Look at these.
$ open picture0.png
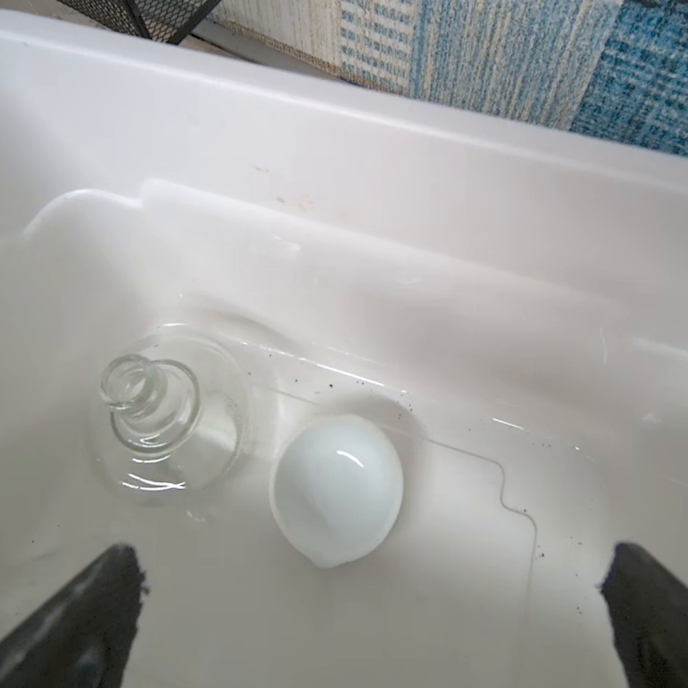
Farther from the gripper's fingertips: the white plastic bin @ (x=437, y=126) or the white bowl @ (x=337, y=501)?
white bowl

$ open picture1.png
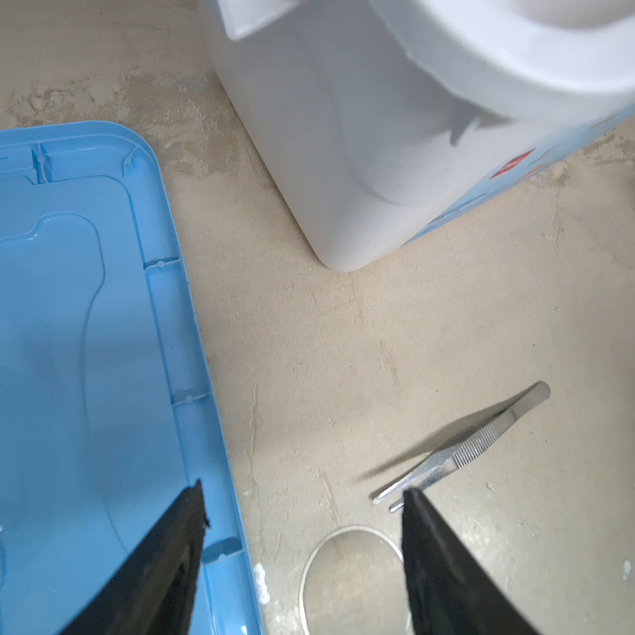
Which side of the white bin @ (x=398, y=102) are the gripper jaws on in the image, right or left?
left

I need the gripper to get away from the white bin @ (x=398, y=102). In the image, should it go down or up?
down

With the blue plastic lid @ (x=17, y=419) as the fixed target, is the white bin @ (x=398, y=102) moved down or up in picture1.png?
down

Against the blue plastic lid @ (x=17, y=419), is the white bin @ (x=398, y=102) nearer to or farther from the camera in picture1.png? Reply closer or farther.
closer

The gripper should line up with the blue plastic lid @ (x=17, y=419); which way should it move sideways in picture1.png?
left

